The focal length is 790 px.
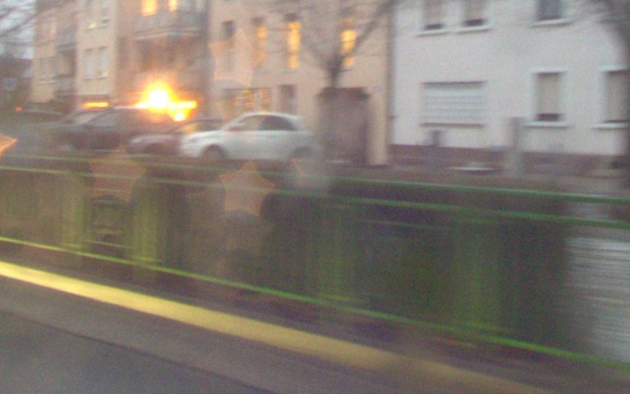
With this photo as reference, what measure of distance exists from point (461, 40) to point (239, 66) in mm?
10897

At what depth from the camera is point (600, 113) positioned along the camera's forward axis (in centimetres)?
2235

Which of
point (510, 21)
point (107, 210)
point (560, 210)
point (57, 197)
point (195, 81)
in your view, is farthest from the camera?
point (195, 81)

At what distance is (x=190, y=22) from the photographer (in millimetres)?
37157

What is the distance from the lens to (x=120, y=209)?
6.84 meters

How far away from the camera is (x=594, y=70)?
22.4 metres

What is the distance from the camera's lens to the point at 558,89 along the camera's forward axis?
23300 mm

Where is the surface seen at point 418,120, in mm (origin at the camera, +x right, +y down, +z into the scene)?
(3450, -2510, 26784)

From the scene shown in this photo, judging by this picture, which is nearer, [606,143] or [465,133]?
[606,143]

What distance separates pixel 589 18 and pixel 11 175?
18689mm

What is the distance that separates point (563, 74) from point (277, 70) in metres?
11.9

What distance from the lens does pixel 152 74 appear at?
38.4 meters

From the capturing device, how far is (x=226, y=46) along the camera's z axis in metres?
33.9

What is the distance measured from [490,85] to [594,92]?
11.0ft

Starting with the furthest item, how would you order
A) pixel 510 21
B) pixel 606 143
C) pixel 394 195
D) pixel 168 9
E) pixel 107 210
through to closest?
pixel 168 9, pixel 510 21, pixel 606 143, pixel 107 210, pixel 394 195

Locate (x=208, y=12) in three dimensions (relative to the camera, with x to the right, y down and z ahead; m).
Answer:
(-4.75, -7.91, 34.15)

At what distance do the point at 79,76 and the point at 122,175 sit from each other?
39.8m

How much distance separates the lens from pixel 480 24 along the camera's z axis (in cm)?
2471

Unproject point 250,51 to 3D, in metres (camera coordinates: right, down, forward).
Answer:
(-2.74, -5.88, 32.39)

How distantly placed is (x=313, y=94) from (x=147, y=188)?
23543 millimetres

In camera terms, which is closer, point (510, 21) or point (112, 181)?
point (112, 181)

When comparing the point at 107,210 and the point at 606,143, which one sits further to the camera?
the point at 606,143

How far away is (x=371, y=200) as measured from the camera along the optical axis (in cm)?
514
